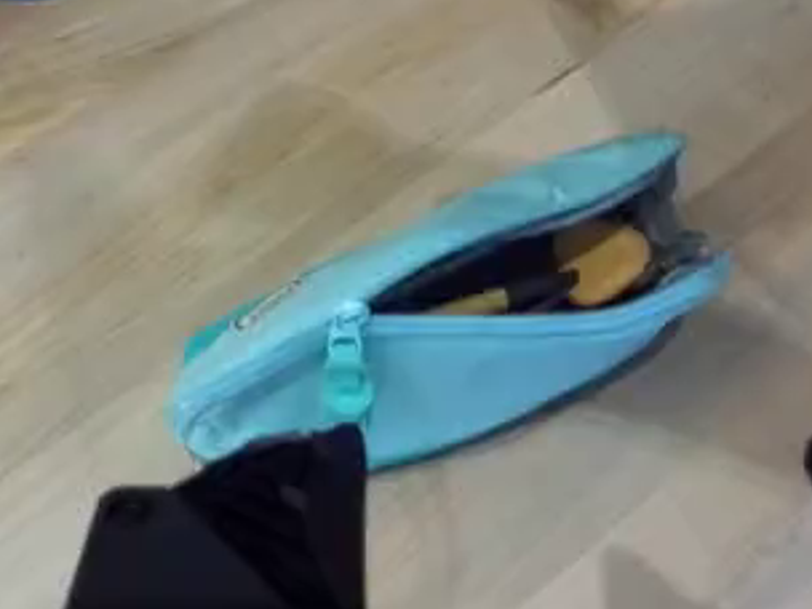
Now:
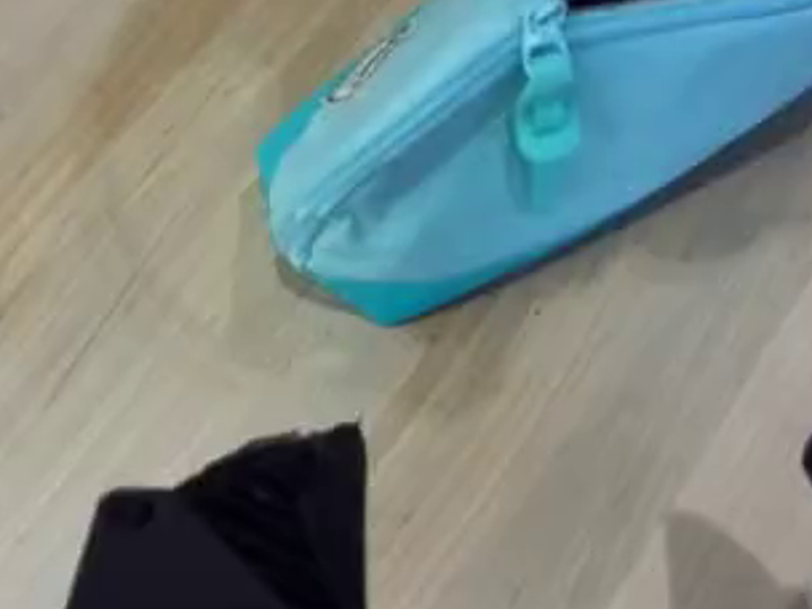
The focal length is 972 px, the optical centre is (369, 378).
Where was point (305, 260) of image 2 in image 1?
[185, 440]
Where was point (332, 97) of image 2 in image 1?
[238, 323]
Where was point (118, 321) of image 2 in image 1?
[57, 439]
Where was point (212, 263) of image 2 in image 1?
[139, 412]
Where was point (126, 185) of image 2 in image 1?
[97, 333]
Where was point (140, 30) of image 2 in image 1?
[145, 210]
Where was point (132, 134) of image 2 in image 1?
[113, 293]
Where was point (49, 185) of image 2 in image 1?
[41, 318]
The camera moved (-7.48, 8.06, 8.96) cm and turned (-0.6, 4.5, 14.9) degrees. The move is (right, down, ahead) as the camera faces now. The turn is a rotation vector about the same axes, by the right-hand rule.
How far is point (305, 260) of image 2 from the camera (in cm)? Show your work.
Match in image 1: (185, 440)
Lens distortion: small
With the camera's turn undone = (185, 440) rotated by (0.6, -4.5, -14.9) degrees = (127, 487)
Disparity in y = 487 - 260 = 227 px
Pixels from centre = 487 - 378 = 109 px
Depth = (focal length × move down - pixels from centre × move ahead) / disparity = (972 × 8.06 - 109 × 8.96) / 227 = (7834.32 - 976.64) / 227 = 6857.68 / 227 = 30.2 cm
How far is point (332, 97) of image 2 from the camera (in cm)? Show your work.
Match in image 1: (238, 323)
Lens distortion: small
With the camera's turn undone = (238, 323) rotated by (0.6, -4.5, -14.9) degrees = (149, 358)
Disparity in y = 358 - 97 = 261 px
Pixels from centre = 358 - 378 = -20 px
Depth = (focal length × move down - pixels from centre × move ahead) / disparity = (972 × 8.06 - (-20) × 8.96) / 261 = (7834.32 - (-179.2)) / 261 = 8013.52 / 261 = 30.7 cm
